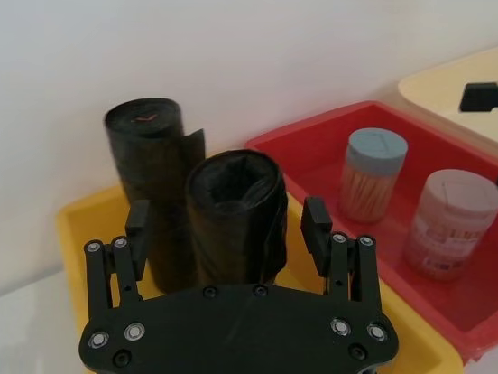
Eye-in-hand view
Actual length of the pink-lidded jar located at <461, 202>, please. 8.9 centimeters
